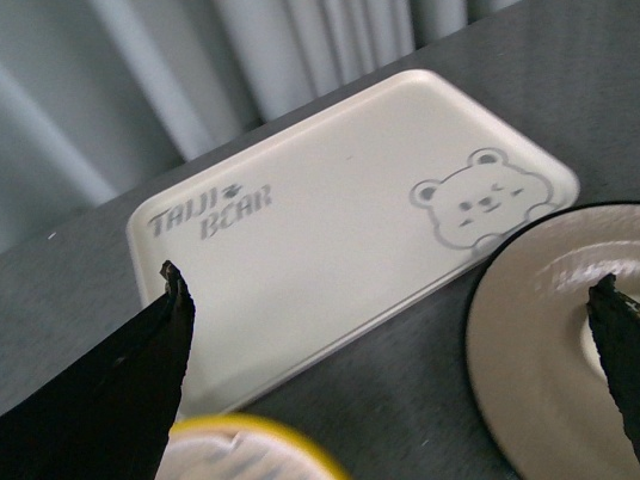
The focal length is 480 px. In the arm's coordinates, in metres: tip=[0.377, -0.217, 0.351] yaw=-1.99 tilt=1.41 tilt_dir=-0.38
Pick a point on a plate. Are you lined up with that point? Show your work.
Plate: at (552, 414)
Going straight down, the gripper lands: below the image
Gap right in the image: about 0.070 m
Gap up in the image: about 0.069 m
Image right, in the arm's axes = (cos(yaw), sin(yaw)) = (cos(-1.99), sin(-1.99)) = (-0.407, -0.913)
Image up, in the arm's axes = (-sin(yaw), cos(yaw)) = (0.913, -0.407)
Move = gap right * image right + gap up * image up = 0.070 * (-0.407, -0.913) + 0.069 * (0.913, -0.407) = (0.035, -0.092) m
New position = tip + move = (0.377, -0.217) + (0.035, -0.092) = (0.412, -0.309) m
Length of the move = sqrt(0.035^2 + (-0.092)^2) = 0.098 m
Lined up (within 0.02 m)? 0.098 >= 0.02, so no
